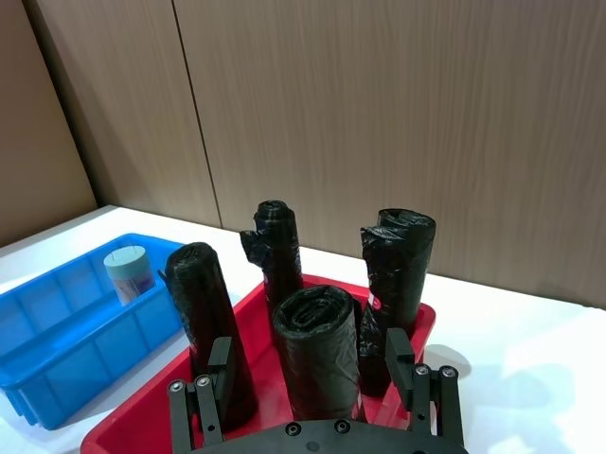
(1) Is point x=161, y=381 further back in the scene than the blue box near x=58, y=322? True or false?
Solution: false
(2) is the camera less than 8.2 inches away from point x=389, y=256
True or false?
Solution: false
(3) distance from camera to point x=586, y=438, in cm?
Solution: about 28.5 centimetres
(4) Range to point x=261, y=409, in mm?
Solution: about 336 millimetres
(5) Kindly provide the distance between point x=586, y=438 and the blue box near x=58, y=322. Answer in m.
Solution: about 0.568 metres
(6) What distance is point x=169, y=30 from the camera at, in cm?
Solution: about 57.8 centimetres
